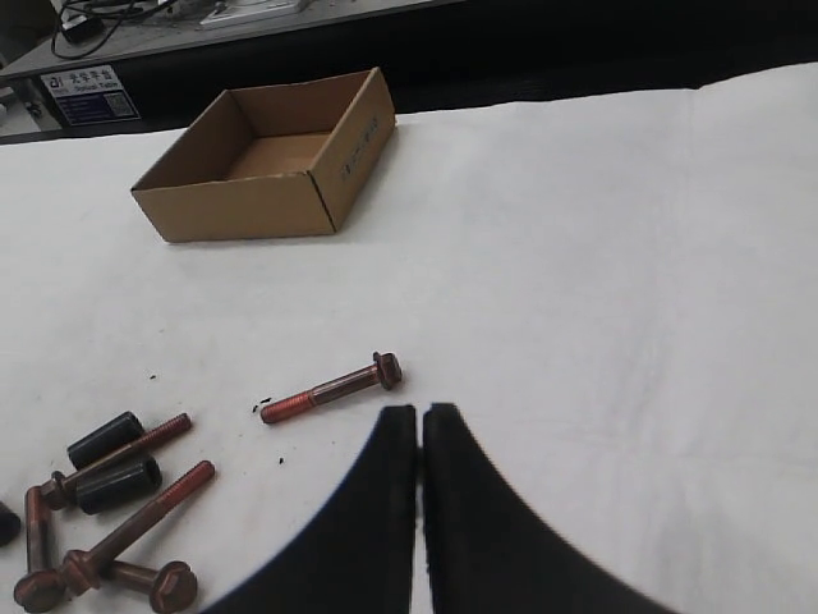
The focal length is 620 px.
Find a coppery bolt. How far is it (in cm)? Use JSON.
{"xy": [44, 576], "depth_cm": 27.0}
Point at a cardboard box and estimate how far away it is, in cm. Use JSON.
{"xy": [276, 160], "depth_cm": 53.5}
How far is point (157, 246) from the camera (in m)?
0.48
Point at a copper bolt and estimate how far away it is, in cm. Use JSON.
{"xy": [60, 489], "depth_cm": 31.0}
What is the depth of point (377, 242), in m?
0.41
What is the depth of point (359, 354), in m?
0.34
